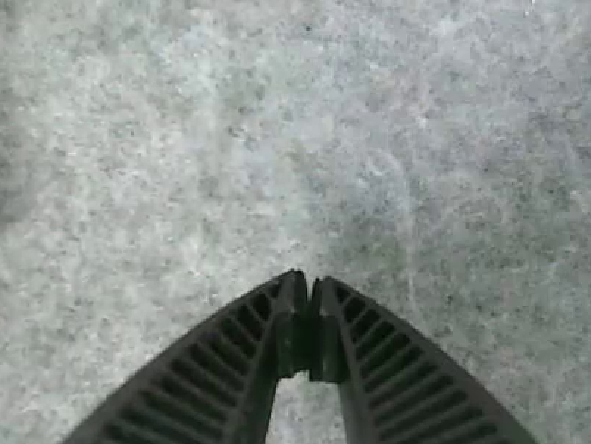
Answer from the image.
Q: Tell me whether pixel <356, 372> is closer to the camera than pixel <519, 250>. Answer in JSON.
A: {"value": true}
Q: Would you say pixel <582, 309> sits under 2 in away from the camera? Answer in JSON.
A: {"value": false}
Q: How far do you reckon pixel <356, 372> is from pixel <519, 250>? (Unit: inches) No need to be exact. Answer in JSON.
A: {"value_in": 2}
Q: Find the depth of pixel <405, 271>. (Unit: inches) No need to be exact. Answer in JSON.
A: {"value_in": 5}
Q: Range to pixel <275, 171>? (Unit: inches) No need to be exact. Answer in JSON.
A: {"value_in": 6}
